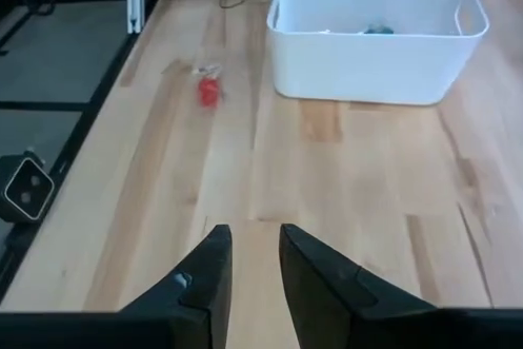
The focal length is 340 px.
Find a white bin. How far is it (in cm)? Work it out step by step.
Pixel: (336, 63)
Edge pixels: (273, 51), (473, 51)
Size in the image = 473 - 273 = 200 px
Real size ~ 17.6 cm
Distance = focal length * real size / size in the image = 340 * 17.6 / 200 = 29.9 cm
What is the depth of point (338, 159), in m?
0.32
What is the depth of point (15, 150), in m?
1.67
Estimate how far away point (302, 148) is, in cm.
33.8
